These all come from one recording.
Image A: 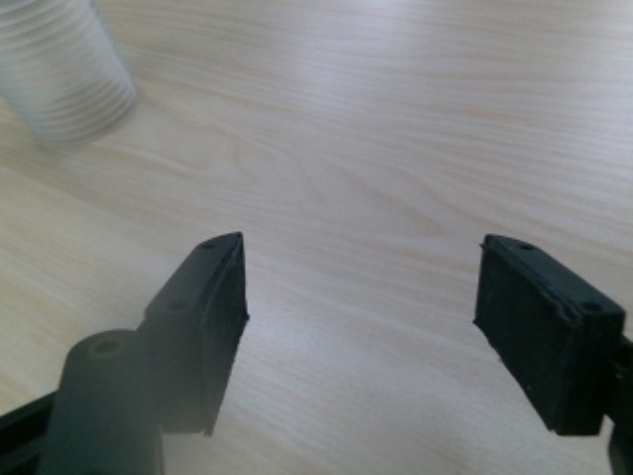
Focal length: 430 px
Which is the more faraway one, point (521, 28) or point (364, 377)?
point (521, 28)
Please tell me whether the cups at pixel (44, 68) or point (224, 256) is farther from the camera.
the cups at pixel (44, 68)
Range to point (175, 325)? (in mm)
roughly 70 millimeters
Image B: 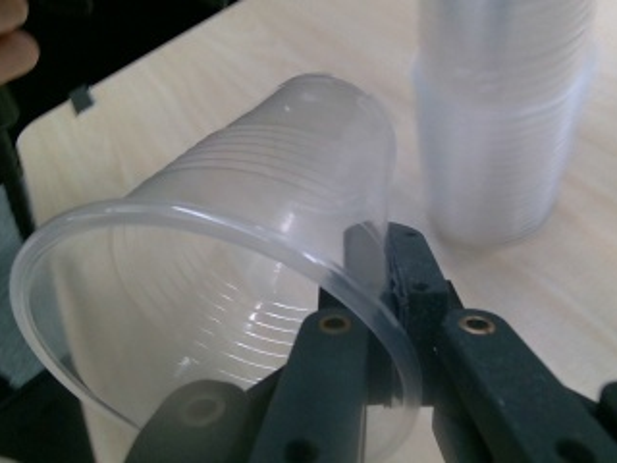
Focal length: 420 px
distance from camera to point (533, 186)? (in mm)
roughly 186 millimeters
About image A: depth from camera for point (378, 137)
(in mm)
roughly 225 millimeters
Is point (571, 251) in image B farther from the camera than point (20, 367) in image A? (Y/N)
Y
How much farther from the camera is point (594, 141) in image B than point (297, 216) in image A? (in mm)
35 millimeters
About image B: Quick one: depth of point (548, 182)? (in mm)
roughly 188 millimeters
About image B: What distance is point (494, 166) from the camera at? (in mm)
roughly 175 millimeters
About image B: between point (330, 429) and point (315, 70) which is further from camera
point (315, 70)
